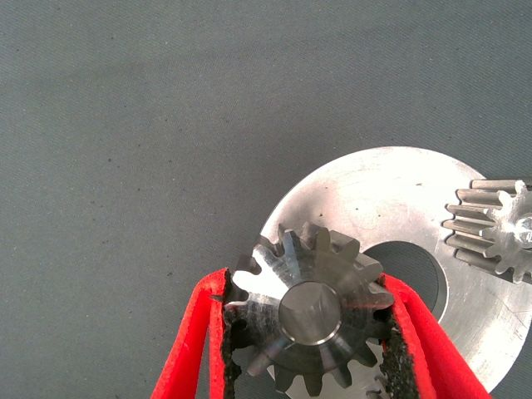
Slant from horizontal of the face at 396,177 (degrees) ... 2°
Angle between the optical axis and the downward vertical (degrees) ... 4°
